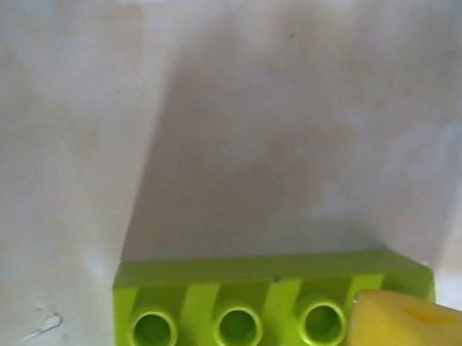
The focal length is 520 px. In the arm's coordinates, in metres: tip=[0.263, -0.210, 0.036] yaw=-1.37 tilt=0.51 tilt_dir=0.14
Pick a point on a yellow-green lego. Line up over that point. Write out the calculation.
Yellow-green lego: at (231, 345)
Where the gripper would land: (159, 303)
Offset right in the picture ≈ 0.014 m
Offset up in the picture ≈ -0.007 m
Picture right, in the arm's axes = (cos(yaw), sin(yaw)) = (cos(-1.37), sin(-1.37)) = (0.199, -0.980)
Picture up, in the arm's axes = (-sin(yaw), cos(yaw)) = (0.980, 0.199)
Move = offset right * picture right + offset up * picture up = 0.014 * (0.199, -0.980) + (-0.007) * (0.980, 0.199) = (-0.004, -0.015) m
Goal = tip + move = (0.263, -0.210) + (-0.004, -0.015) = (0.259, -0.225) m
Distance to move = sqrt((-0.004)^2 + (-0.015)^2) = 0.016 m
Lined up to begin with (within 0.02 m)? 0.016 < 0.02, so yes
